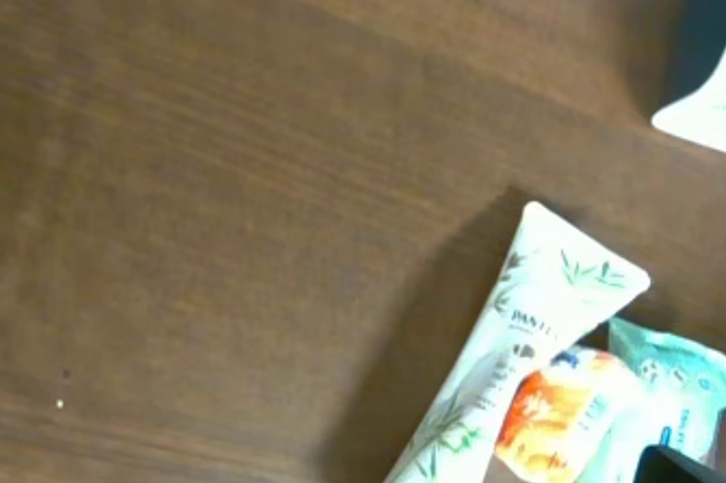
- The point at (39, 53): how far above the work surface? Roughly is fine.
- 0 cm
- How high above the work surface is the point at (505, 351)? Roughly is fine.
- 3 cm
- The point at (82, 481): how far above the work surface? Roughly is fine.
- 0 cm
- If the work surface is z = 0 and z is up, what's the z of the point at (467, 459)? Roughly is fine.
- 4 cm
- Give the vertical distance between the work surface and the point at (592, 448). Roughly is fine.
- 6 cm
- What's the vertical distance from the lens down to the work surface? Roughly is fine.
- 38 cm
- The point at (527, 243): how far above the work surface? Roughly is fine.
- 2 cm
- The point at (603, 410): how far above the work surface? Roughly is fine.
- 6 cm
